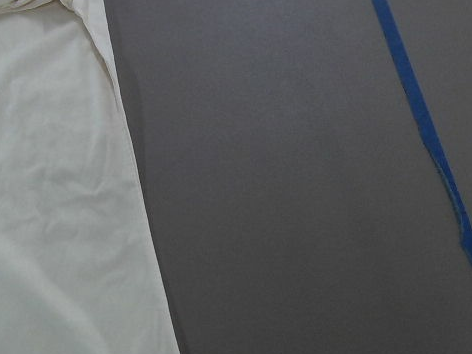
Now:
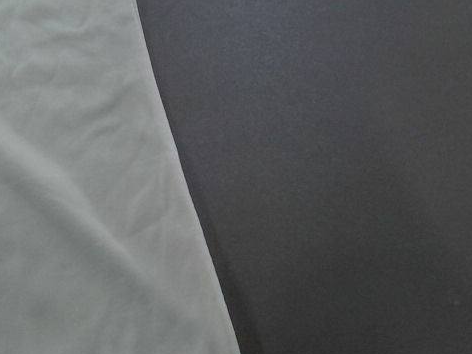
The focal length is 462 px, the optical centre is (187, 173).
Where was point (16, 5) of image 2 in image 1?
[47, 167]
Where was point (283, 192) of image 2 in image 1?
[242, 338]
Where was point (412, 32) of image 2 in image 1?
[348, 205]
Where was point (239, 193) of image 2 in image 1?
[210, 337]
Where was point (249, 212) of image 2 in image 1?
[217, 353]
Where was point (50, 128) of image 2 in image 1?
[75, 278]
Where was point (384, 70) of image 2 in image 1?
[323, 238]
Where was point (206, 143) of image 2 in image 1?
[188, 295]
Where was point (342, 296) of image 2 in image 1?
out of view
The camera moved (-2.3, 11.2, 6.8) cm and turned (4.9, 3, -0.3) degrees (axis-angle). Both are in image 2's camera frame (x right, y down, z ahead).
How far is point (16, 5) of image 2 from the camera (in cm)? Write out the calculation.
In image 1: (47, 167)
Lens distortion: small
Without the rotation = (47, 167) rotated by (-4.9, -3, 0.3) degrees = (20, 206)
Shift in y = 206 − 5 = 201 px
Pixels from centre = 206 − 173 = 33 px
Depth = (focal length × move down − pixels from centre × move ahead) ÷ shift = (462 × 11.2 − 33 × 6.8) ÷ 201 = (5174.4 − 224.4) ÷ 201 = 4950 ÷ 201 = 24.6 cm
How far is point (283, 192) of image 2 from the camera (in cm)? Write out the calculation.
In image 1: (242, 338)
Lens distortion: small
Without the rotation = (242, 338) rotated by (-4.9, -3, 0.3) degrees = (218, 383)
Shift in y = 383 − 192 = 191 px
Pixels from centre = 383 − 173 = 210 px
Depth = (focal length × move down − pixels from centre × move ahead) ÷ shift = (462 × 11.2 − 210 × 6.8) ÷ 191 = (5174.4 − 1428) ÷ 191 = 3746.4 ÷ 191 = 19.6 cm
